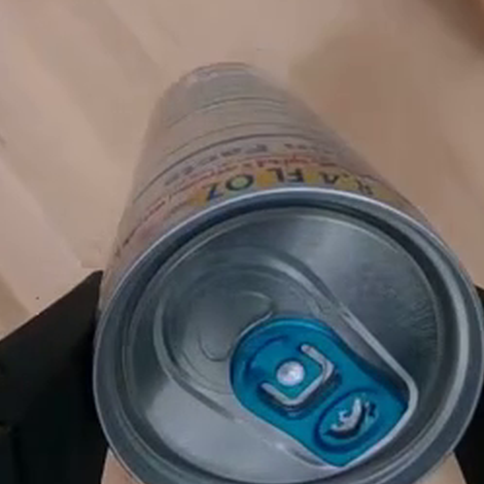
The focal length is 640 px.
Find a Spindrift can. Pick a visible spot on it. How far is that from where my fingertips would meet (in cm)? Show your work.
Where the fingertips would meet: at (281, 295), depth ≈ 10.9 cm
Spindrift can: at (288, 374), depth ≈ 8.1 cm
Forward = object depth − fingertip depth = 8.1 − 10.9 = -2.8 cm
Right of the fingertips ≈ -0.2 cm
Down from the fingertips ≈ 0.5 cm
Straight-line distance = √(forward² + right² + down²) = √((-2.8)² + (-0.2)² + 0.5²) = 2.9 cm
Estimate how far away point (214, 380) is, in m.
0.084
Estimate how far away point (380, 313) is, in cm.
8.3
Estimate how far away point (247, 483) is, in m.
0.087
